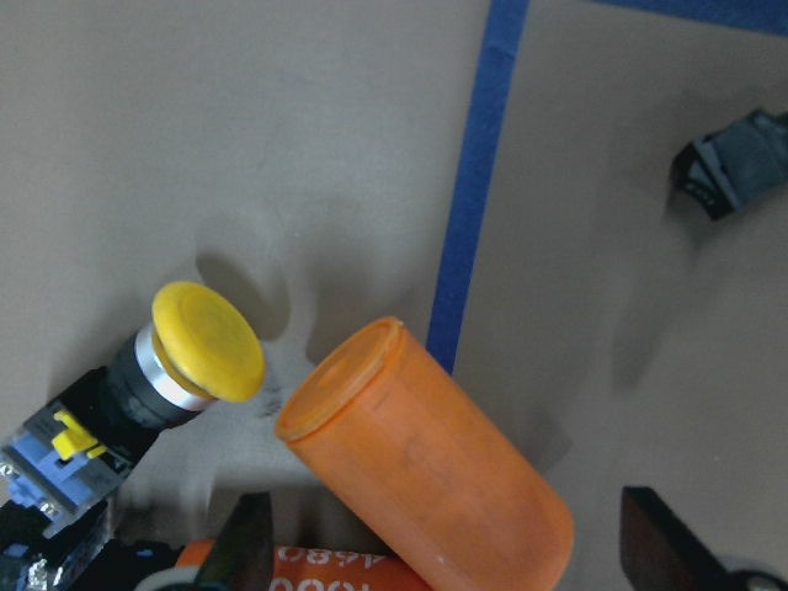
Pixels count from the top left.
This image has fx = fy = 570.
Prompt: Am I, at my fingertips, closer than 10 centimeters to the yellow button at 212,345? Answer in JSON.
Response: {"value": true}

